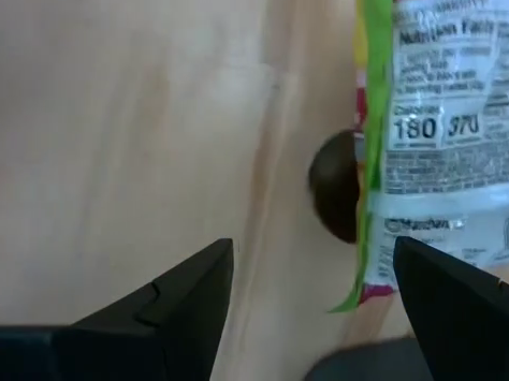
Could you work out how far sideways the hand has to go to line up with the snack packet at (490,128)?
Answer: 2.0 inches to the right, roughly.
